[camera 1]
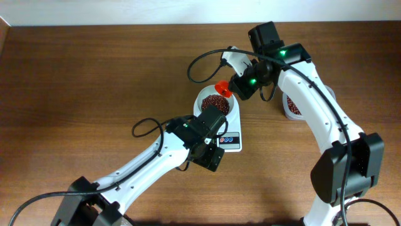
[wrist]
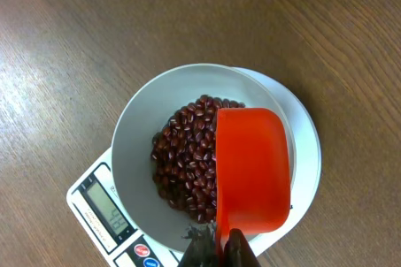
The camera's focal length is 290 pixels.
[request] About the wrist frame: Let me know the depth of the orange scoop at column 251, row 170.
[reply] 108 millimetres
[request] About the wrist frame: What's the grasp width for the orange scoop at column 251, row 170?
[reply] 29 millimetres
